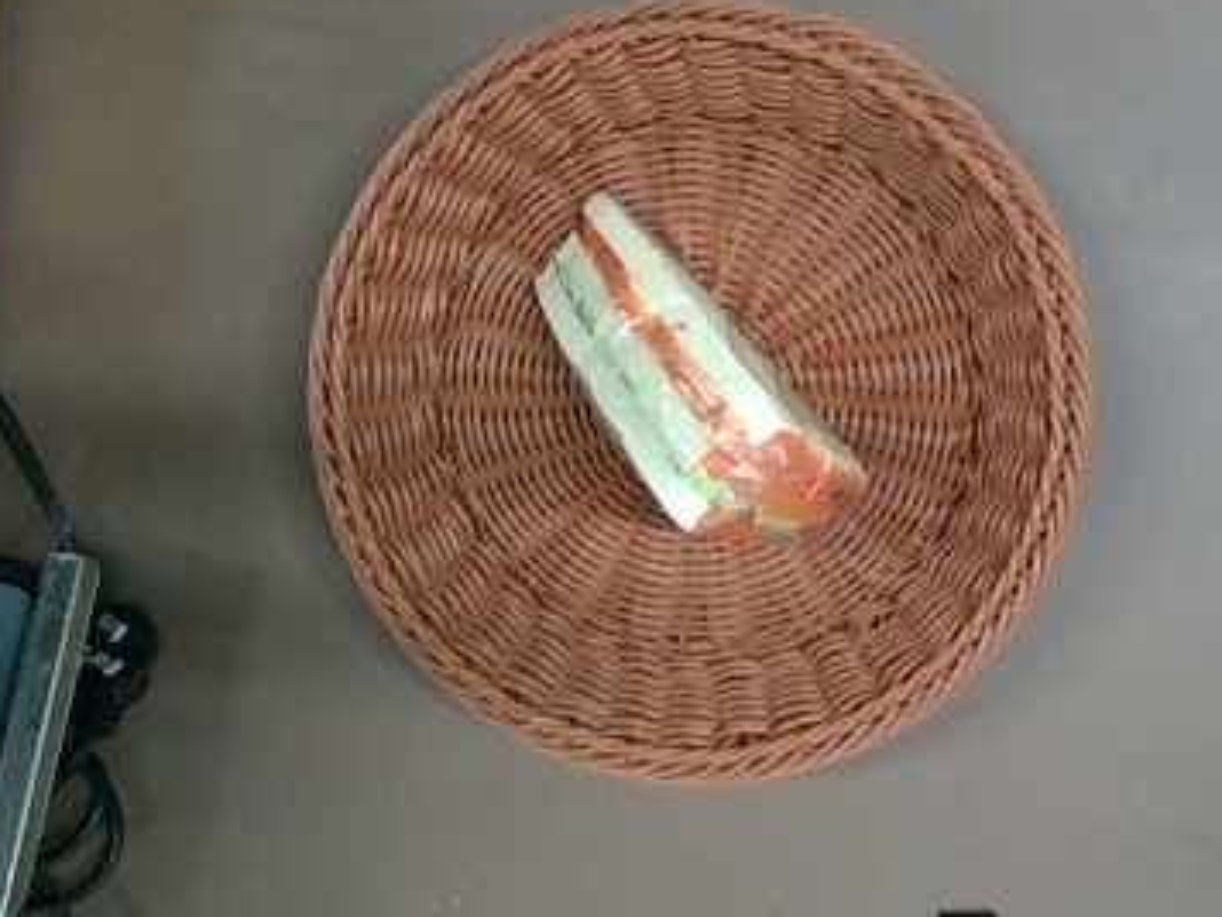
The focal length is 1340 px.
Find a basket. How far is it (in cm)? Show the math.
Position in the image: (852, 211)
Edges: (310, 389), (1089, 389)
Span in pixels = 1089 − 310 = 779 px
Actual span ≈ 29.3 cm
Distance = focal length × actual span / span in pixels = 1340 × 29.3 / 779 = 50.4 cm
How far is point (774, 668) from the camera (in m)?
0.54
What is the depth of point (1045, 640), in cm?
55.8
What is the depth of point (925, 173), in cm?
50.9
